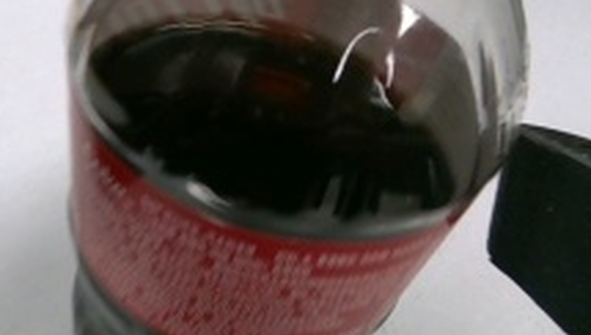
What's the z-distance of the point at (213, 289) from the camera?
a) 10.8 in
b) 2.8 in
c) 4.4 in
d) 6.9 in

b) 2.8 in

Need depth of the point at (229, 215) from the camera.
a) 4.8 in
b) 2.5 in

b) 2.5 in

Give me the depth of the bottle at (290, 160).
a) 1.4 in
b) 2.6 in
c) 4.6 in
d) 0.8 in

b) 2.6 in

